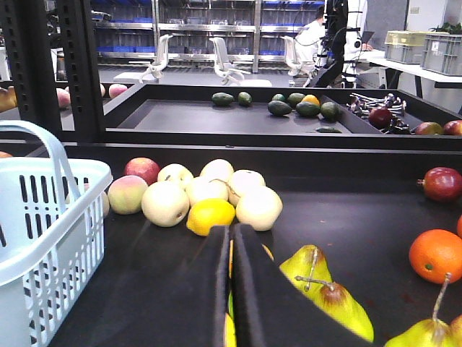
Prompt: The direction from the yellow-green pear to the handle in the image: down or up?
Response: up

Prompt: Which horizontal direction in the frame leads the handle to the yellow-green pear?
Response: right

